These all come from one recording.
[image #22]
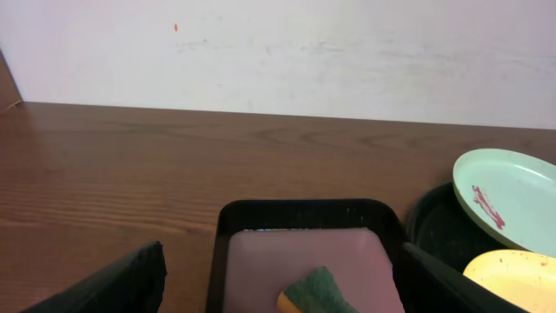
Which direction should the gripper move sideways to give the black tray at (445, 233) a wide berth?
left
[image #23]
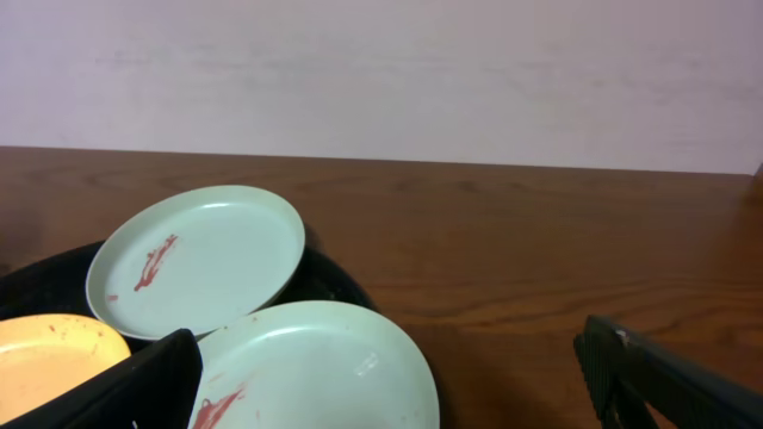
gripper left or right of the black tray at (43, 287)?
right
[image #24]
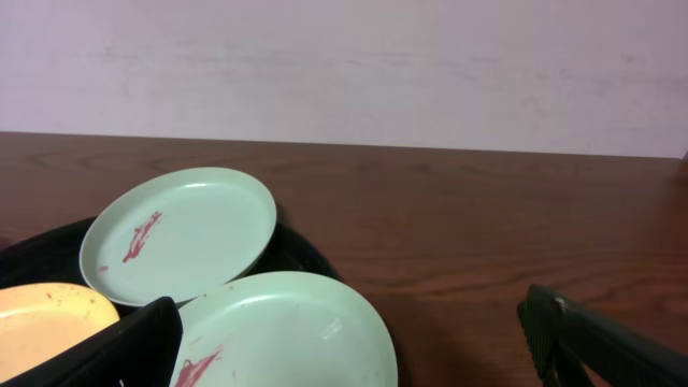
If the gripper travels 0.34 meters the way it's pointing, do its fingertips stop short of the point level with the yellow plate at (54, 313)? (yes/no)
no
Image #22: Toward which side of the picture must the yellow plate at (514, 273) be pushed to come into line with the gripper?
left
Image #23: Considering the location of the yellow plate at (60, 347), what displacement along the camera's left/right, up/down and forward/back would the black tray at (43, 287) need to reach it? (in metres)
right: 0.060 / down: 0.033 / back: 0.055
